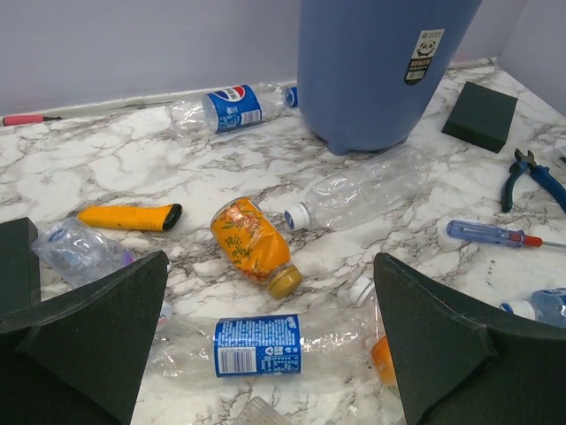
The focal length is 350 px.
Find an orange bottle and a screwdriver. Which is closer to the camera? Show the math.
Orange bottle: pixel (252, 243), depth: about 37.7 cm
Screwdriver: pixel (474, 232), depth: about 45.4 cm
Compare the depths: 37.7 < 45.4
Answer: orange bottle
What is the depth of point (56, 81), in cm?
55.7
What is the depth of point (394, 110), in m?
0.471
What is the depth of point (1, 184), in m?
0.465
